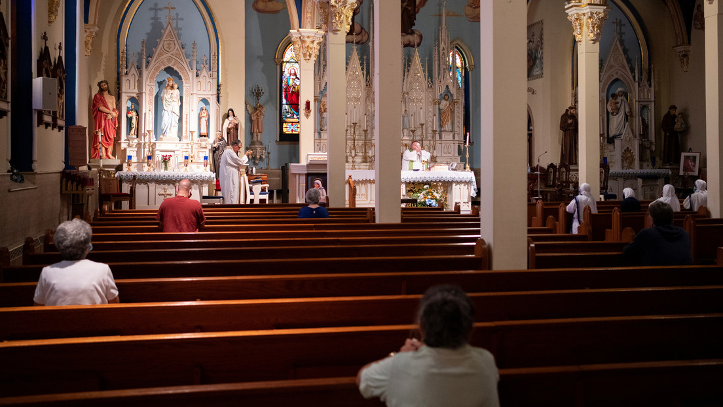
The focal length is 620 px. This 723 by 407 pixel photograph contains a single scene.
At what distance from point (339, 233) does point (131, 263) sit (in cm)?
245

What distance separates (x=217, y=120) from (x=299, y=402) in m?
15.6

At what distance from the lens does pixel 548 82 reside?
65.6 feet

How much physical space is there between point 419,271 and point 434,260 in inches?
5.5

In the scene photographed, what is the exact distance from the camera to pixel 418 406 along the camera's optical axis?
78.0 inches

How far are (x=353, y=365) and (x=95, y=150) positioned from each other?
1464cm

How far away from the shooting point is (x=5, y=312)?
9.64ft

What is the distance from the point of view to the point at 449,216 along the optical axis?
8.55 meters

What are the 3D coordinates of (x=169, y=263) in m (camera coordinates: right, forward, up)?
(-1.33, 4.29, -0.42)

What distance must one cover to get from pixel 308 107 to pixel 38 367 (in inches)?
554

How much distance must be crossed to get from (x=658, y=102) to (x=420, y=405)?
825 inches

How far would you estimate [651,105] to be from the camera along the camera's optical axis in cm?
1991

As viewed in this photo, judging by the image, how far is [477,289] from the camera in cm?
392

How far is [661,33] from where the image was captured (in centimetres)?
2014

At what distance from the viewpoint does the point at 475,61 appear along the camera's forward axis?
21297 mm

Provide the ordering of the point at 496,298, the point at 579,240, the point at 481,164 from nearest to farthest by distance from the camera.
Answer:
the point at 496,298, the point at 481,164, the point at 579,240

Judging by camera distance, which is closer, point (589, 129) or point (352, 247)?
point (352, 247)

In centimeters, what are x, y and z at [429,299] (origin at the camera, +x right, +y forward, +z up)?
(22, 203, -31)

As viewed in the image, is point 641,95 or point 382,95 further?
point 641,95

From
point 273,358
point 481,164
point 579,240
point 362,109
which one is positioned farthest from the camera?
point 362,109

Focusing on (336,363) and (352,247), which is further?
(352,247)

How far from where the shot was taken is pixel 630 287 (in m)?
4.06

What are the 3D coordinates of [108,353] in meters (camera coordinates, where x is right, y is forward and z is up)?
(-1.05, 2.58, -0.63)
